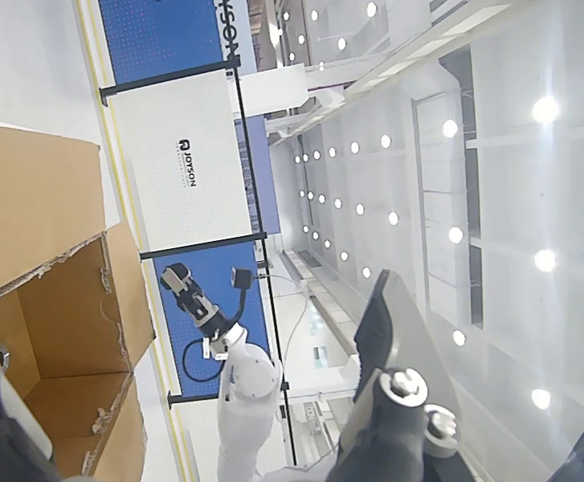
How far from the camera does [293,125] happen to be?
7369 millimetres

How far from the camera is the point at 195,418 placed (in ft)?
11.644

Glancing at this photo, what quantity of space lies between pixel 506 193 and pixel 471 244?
820mm

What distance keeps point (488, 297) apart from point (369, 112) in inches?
134.24

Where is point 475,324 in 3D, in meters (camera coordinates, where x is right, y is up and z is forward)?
(2.348, -1.091, 5.587)

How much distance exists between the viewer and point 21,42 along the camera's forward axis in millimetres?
1742

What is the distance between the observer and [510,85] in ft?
15.903

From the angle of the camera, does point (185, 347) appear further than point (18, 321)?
Yes

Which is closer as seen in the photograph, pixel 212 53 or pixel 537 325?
pixel 212 53

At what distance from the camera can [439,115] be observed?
5.709m

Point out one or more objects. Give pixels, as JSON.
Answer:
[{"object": "box", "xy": [48, 279]}]

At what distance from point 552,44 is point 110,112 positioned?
4347 mm

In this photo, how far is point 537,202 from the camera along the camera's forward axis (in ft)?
15.174

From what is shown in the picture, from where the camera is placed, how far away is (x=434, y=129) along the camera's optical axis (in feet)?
19.150

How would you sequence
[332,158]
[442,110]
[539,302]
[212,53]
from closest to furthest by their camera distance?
1. [212,53]
2. [539,302]
3. [442,110]
4. [332,158]

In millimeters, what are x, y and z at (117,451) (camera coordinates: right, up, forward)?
(-205, -255, 416)

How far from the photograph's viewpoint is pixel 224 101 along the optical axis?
3069 mm

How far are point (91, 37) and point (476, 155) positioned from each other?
4.588m
